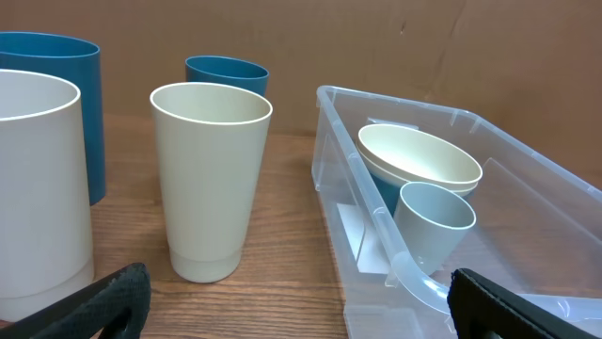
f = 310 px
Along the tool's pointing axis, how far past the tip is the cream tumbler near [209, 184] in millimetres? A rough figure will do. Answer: 124 mm
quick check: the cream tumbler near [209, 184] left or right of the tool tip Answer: left
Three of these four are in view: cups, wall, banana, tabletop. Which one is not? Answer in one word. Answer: Banana
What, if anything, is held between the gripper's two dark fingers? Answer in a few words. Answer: Nothing at all
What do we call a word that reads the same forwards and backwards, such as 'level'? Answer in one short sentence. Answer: Such a word is called a palindrome.
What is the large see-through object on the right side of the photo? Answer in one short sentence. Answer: It is a clear plastic bin with smaller items inside.
